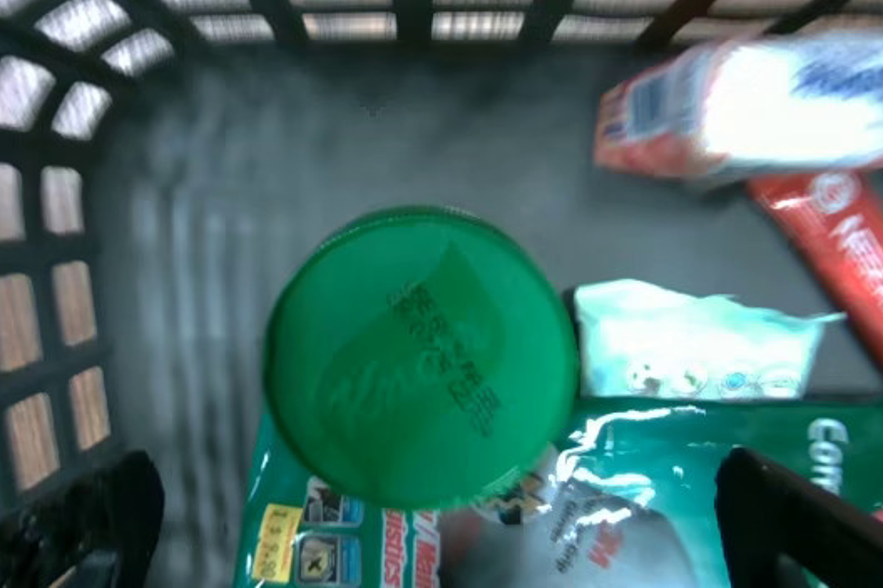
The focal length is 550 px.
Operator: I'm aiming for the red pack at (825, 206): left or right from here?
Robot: Going by the photo, right.
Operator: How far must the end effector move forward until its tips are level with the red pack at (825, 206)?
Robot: It's 4.3 inches.
